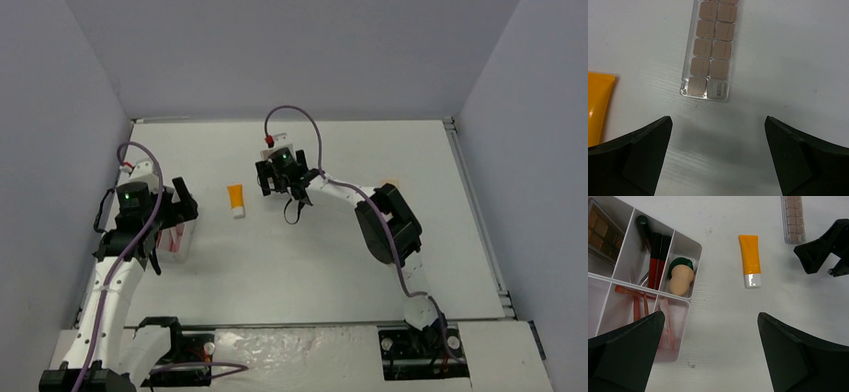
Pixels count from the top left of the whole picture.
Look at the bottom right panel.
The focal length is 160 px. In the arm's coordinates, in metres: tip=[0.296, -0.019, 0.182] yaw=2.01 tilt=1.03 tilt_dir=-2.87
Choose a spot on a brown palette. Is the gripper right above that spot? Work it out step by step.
Brown palette: at (602, 228)
Spot straight below the gripper: (690, 315)
Gap right in the image ≈ -0.130 m
Gap up in the image ≈ 0.114 m
Image right, in the arm's axes = (cos(yaw), sin(yaw)) = (cos(2.01), sin(2.01)) = (-0.425, 0.905)
Image up, in the arm's axes = (-sin(yaw), cos(yaw)) = (-0.905, -0.425)
Move = gap right * image right + gap up * image up = -0.130 * (-0.425, 0.905) + 0.114 * (-0.905, -0.425) = (-0.048, -0.166) m
New position = tip + move = (0.296, -0.019) + (-0.048, -0.166) = (0.248, -0.185) m
Length of the move = sqrt((-0.048)^2 + (-0.166)^2) = 0.173 m
Lined up (within 0.02 m)? 0.173 >= 0.02, so no
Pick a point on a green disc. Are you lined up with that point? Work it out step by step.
Green disc: at (685, 262)
Spot straight below the gripper: (690, 315)
Gap right in the image ≈ -0.016 m
Gap up in the image ≈ 0.091 m
Image right, in the arm's axes = (cos(yaw), sin(yaw)) = (cos(2.01), sin(2.01)) = (-0.425, 0.905)
Image up, in the arm's axes = (-sin(yaw), cos(yaw)) = (-0.905, -0.425)
Move = gap right * image right + gap up * image up = -0.016 * (-0.425, 0.905) + 0.091 * (-0.905, -0.425) = (-0.076, -0.053) m
New position = tip + move = (0.296, -0.019) + (-0.076, -0.053) = (0.220, -0.072) m
Length of the move = sqrt((-0.076)^2 + (-0.053)^2) = 0.093 m
Lined up (within 0.02 m)? 0.093 >= 0.02, so no
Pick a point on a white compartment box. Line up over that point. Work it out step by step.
White compartment box: at (692, 247)
Spot straight below the gripper: (690, 315)
Gap right in the image ≈ -0.006 m
Gap up in the image ≈ 0.113 m
Image right, in the arm's axes = (cos(yaw), sin(yaw)) = (cos(2.01), sin(2.01)) = (-0.425, 0.905)
Image up, in the arm's axes = (-sin(yaw), cos(yaw)) = (-0.905, -0.425)
Move = gap right * image right + gap up * image up = -0.006 * (-0.425, 0.905) + 0.113 * (-0.905, -0.425) = (-0.100, -0.053) m
New position = tip + move = (0.296, -0.019) + (-0.100, -0.053) = (0.196, -0.072) m
Length of the move = sqrt((-0.100)^2 + (-0.053)^2) = 0.113 m
Lined up already (within 0.02 m)? 0.113 >= 0.02, so no
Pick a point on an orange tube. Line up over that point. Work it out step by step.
Orange tube: at (750, 261)
Spot straight below the gripper: (690, 315)
Gap right in the image ≈ 0.119 m
Gap up in the image ≈ 0.112 m
Image right, in the arm's axes = (cos(yaw), sin(yaw)) = (cos(2.01), sin(2.01)) = (-0.425, 0.905)
Image up, in the arm's axes = (-sin(yaw), cos(yaw)) = (-0.905, -0.425)
Move = gap right * image right + gap up * image up = 0.119 * (-0.425, 0.905) + 0.112 * (-0.905, -0.425) = (-0.152, 0.060) m
New position = tip + move = (0.296, -0.019) + (-0.152, 0.060) = (0.144, 0.041) m
Length of the move = sqrt((-0.152)^2 + 0.060^2) = 0.163 m
Lined up already (within 0.02 m)? 0.163 >= 0.02, so no
